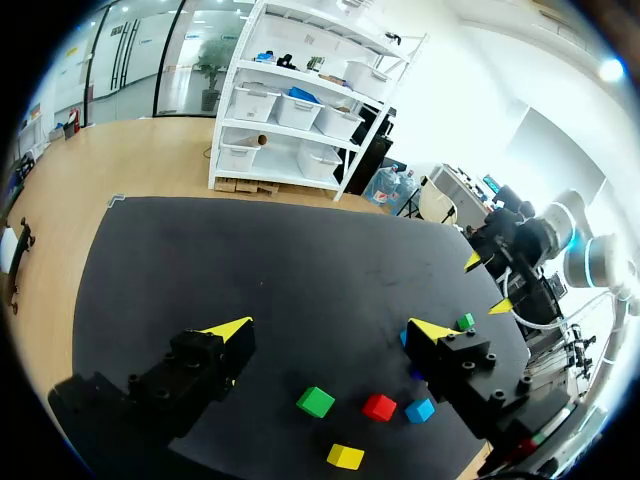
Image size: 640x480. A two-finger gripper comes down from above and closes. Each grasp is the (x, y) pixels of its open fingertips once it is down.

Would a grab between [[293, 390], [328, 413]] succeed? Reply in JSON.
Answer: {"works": true}

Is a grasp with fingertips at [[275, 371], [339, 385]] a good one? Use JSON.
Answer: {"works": false, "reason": "slips"}

